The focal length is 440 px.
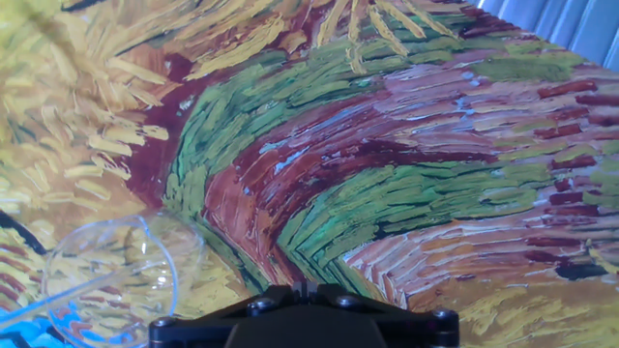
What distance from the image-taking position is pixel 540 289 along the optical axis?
17.27 inches

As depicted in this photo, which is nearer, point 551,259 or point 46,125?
point 46,125

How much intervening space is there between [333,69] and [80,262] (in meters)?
0.303

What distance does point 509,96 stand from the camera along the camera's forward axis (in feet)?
1.409

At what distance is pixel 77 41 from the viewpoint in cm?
40.8

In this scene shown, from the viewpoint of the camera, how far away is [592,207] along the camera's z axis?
1.438 feet

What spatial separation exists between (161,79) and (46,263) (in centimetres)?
20.4

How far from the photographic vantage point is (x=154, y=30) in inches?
16.17

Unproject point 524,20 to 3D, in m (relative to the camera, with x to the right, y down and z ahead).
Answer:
(0.207, -0.146, 0.429)

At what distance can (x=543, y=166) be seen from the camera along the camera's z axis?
1.425ft

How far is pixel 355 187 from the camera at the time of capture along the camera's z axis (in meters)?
0.426

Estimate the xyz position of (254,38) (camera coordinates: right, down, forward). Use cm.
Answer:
(-5.4, -12.5, 41.4)

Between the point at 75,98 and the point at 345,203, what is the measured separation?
0.272 m

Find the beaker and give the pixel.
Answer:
(106, 275)

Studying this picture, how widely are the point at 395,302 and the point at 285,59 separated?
0.259 meters

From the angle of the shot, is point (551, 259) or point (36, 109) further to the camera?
point (551, 259)

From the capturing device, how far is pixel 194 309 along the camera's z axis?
1.388 feet
